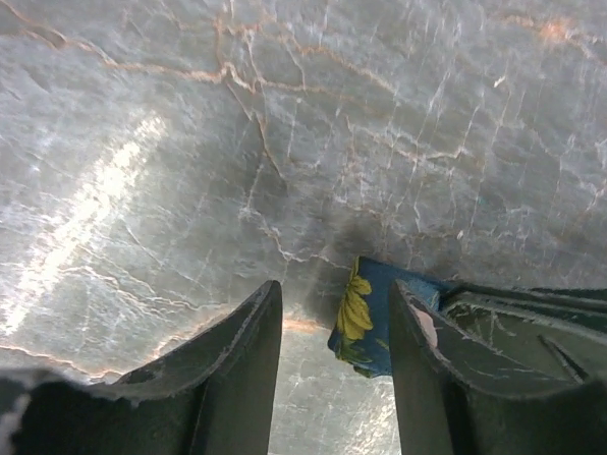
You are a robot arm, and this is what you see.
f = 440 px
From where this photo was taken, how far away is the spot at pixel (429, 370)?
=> 7.6 cm
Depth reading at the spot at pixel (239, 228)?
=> 17.9 cm
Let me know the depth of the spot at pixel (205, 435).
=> 6.2 cm
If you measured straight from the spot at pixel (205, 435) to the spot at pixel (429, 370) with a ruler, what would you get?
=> 3.9 cm
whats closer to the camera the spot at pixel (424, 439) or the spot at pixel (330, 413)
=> The spot at pixel (424, 439)
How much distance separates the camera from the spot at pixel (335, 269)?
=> 19.1 cm
